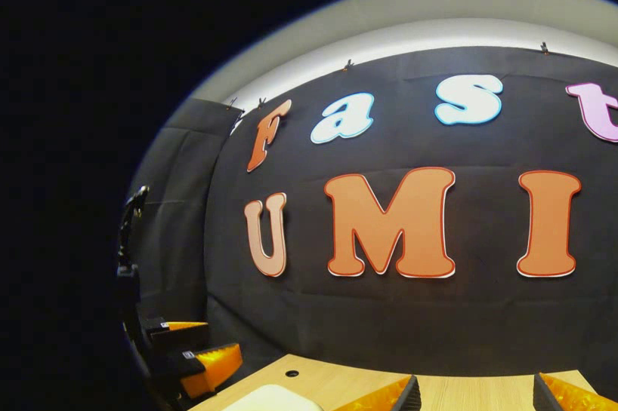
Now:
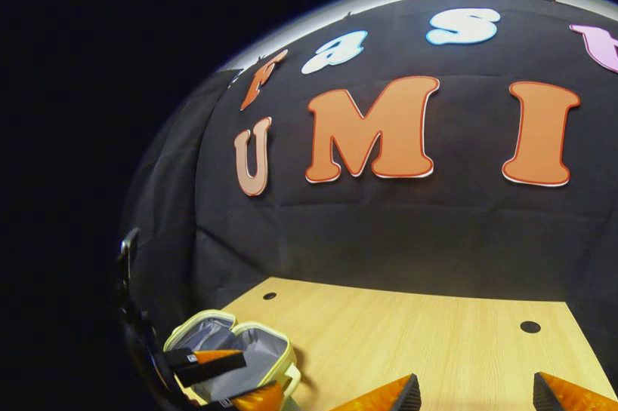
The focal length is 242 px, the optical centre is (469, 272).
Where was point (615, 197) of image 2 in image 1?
[615, 274]
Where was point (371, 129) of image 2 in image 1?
[393, 226]
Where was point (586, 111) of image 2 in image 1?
[587, 195]
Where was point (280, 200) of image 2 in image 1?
[301, 287]
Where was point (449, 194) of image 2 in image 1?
[469, 292]
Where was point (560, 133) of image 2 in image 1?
[566, 223]
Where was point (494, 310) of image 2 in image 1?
[515, 385]
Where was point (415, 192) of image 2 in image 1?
[438, 290]
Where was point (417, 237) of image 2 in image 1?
[441, 328]
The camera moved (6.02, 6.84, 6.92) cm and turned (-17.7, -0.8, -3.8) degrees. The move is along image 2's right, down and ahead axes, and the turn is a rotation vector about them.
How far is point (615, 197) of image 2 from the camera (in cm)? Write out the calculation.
Same point in image 1: (615, 274)
Lens distortion: too large to triangulate
Estimated depth ≈ 51.3 cm
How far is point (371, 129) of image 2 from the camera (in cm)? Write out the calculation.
Same point in image 1: (393, 226)
Lens distortion: too large to triangulate
Estimated depth ≈ 44.1 cm
